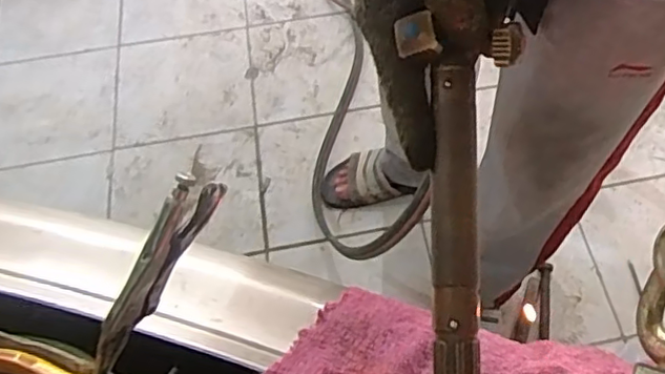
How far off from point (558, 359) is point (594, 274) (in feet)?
2.629

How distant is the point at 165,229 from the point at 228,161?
104.2 cm

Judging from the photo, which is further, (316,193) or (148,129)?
(148,129)

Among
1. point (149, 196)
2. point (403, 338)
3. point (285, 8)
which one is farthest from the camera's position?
point (285, 8)

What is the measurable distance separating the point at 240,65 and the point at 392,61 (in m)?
1.292

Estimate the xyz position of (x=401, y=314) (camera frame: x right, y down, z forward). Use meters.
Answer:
(0.057, 0.103, 0.513)

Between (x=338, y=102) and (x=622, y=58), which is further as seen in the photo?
(x=338, y=102)

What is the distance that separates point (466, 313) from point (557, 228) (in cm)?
57.9

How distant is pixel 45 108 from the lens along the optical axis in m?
1.682

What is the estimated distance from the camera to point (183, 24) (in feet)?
5.602

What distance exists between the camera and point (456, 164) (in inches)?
13.69

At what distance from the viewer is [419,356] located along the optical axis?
473 millimetres

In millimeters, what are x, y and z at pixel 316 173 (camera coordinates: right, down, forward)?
(-30, -28, 1363)

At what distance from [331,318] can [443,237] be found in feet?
0.608

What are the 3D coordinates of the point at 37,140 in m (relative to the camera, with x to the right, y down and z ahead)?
(-0.694, -0.113, 1.626)

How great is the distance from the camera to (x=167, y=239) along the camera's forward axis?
41.7 centimetres

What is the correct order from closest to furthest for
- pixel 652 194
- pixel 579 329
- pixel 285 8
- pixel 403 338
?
pixel 403 338 → pixel 579 329 → pixel 652 194 → pixel 285 8

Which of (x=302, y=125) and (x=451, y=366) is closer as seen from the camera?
(x=451, y=366)

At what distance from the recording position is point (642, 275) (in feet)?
3.852

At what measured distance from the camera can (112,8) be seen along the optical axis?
1.808 meters

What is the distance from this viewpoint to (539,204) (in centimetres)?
73.9

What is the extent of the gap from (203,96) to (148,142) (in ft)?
0.543

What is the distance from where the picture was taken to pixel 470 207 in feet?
1.134
